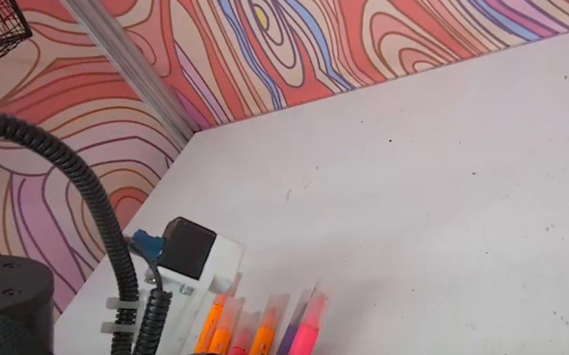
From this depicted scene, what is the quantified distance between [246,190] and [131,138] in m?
0.311

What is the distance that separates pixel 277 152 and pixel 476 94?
295mm

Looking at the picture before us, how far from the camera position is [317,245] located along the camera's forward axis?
50.1cm

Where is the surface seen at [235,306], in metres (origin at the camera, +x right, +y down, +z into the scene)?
(-0.045, 0.125, 0.498)

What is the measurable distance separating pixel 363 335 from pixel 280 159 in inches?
13.38

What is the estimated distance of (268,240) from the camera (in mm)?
558

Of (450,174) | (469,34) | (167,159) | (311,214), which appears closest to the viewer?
(450,174)

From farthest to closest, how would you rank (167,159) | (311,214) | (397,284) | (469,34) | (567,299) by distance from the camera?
1. (167,159)
2. (469,34)
3. (311,214)
4. (397,284)
5. (567,299)

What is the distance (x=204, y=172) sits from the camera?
30.75 inches

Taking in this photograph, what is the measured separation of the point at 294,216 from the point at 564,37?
389 mm

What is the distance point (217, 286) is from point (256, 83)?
0.575 m

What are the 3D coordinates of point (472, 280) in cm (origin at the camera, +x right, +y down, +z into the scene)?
(15.4, 8.0, 35.4)

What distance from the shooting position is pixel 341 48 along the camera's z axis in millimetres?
721

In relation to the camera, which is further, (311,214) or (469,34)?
(469,34)

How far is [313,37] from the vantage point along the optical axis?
0.733m

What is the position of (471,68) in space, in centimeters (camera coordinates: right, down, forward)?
(24.6, -13.6, 57.8)

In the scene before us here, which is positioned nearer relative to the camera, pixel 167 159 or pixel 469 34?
pixel 469 34

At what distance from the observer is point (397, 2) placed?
2.091ft

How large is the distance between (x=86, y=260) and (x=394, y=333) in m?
0.575

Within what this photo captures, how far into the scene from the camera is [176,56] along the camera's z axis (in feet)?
2.875

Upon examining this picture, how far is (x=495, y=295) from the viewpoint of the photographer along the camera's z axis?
333mm

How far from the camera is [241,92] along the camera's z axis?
2.838 ft
